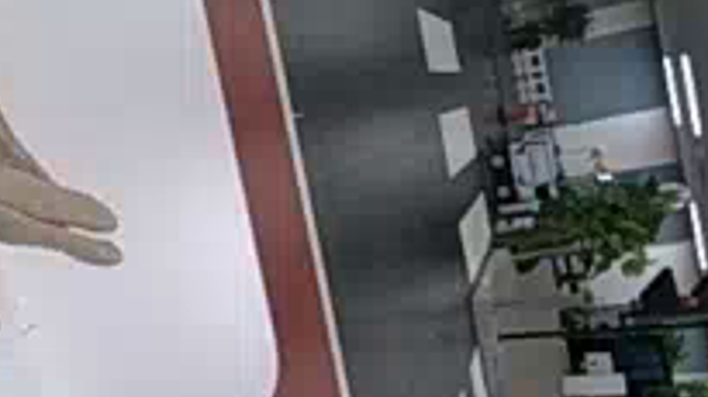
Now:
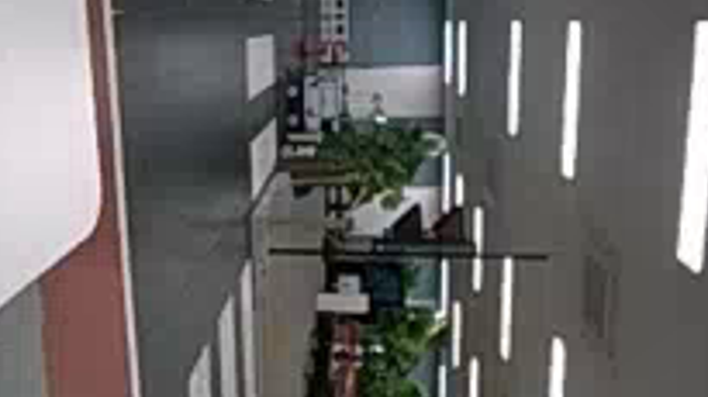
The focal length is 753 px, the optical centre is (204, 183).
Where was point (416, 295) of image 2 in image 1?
[685, 369]
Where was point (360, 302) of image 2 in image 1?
[616, 382]
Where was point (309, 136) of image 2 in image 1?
[523, 205]
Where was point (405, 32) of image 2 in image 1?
[617, 78]
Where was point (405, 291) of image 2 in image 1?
[671, 366]
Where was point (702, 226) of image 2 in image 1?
out of view
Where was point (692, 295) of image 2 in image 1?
out of view
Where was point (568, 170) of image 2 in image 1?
out of view
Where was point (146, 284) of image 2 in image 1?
[366, 390]
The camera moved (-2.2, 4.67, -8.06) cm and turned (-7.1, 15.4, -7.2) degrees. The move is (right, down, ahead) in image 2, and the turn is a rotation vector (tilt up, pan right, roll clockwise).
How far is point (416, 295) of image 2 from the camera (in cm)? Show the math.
Same point in image 1: (685, 369)
Lens distortion: small
Corrected for the turn = (685, 369) rotated by (7.1, -15.4, 7.2) degrees = (412, 296)
Shift in x = 412 - 416 = -4 px, too small to triangulate
Estimated depth ~ 1362.1 cm
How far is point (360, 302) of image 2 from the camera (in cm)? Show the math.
Same point in image 1: (616, 382)
Lens distortion: small
Corrected for the turn = (616, 382) rotated by (7.1, -15.4, 7.2) degrees = (357, 303)
Shift in x = 357 - 360 = -3 px, too small to triangulate
Estimated depth ~ 1300.4 cm
